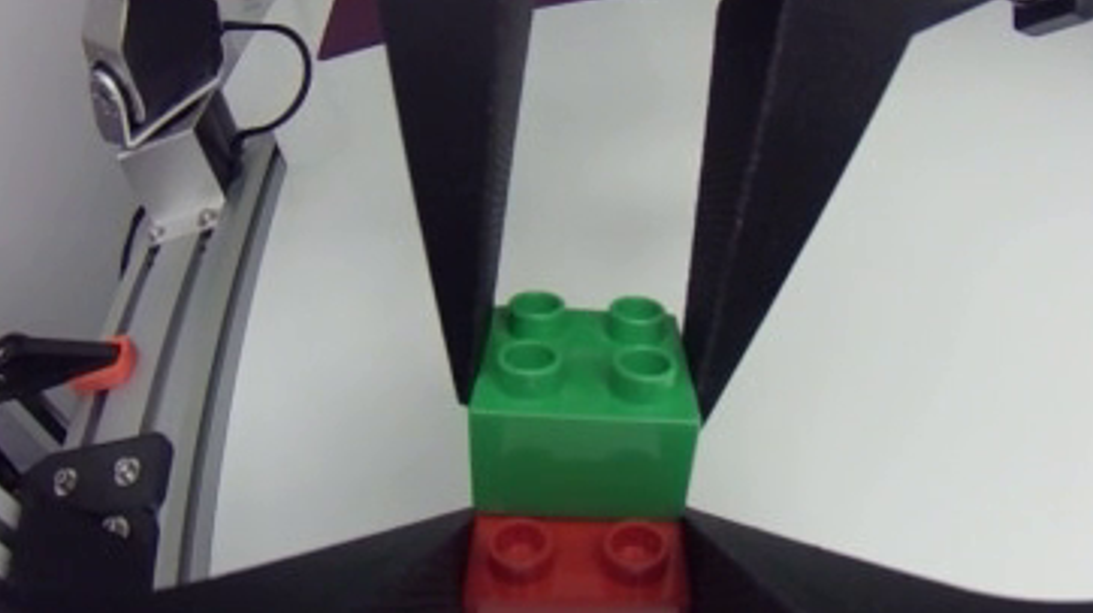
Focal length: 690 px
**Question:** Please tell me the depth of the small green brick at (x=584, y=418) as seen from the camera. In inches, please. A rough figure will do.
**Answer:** 4 inches

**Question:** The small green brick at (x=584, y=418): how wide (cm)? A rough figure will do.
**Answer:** 3 centimetres

